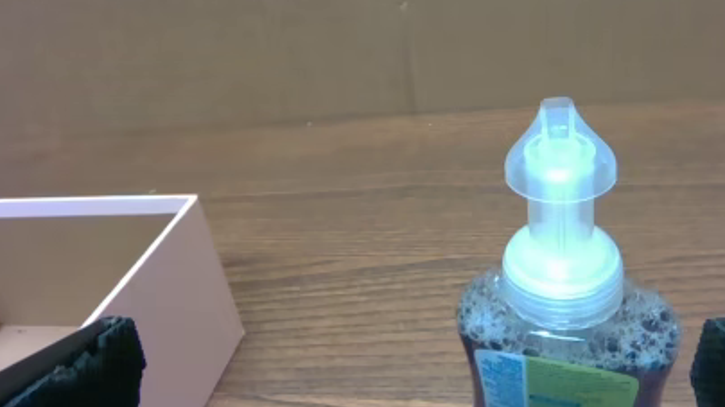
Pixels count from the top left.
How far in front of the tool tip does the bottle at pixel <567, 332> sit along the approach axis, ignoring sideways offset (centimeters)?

7.3 cm

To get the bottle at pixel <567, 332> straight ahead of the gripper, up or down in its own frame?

Down

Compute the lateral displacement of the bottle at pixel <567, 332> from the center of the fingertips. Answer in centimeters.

Right: 5.1 cm

